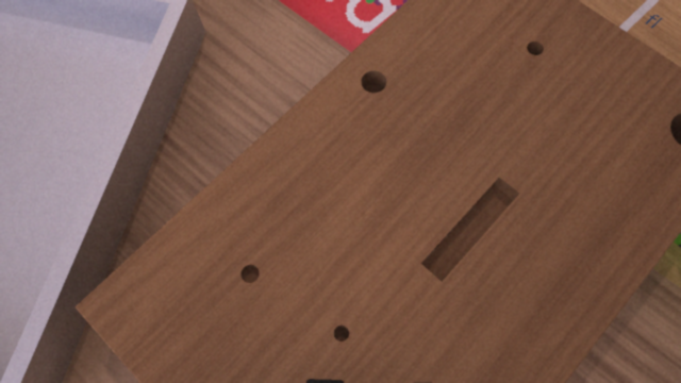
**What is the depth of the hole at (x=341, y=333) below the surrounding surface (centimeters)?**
0.5

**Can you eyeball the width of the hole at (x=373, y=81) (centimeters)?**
0.9

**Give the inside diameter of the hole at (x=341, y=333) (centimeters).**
0.5

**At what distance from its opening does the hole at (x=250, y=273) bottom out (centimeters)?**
0.4

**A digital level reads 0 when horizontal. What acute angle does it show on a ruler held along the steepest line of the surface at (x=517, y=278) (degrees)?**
0

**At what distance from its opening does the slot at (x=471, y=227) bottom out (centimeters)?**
0.7

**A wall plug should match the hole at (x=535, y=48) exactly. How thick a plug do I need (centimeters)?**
0.6

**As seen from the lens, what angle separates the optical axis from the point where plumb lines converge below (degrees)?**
20

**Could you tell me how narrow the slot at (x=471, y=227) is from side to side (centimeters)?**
0.8

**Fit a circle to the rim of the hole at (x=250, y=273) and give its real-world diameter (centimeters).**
0.6

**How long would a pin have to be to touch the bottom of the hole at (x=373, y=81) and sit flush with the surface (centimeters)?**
0.9

